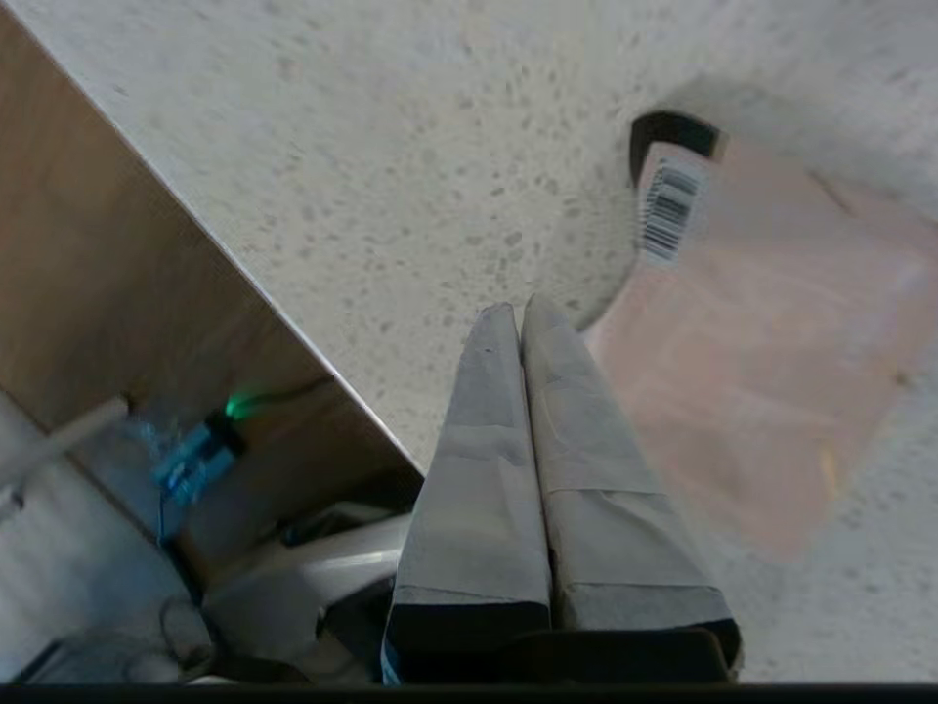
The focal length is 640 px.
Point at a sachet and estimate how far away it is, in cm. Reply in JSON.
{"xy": [772, 331], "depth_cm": 17.0}
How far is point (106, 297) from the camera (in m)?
1.160
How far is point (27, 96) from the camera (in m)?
1.070
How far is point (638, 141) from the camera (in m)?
0.165
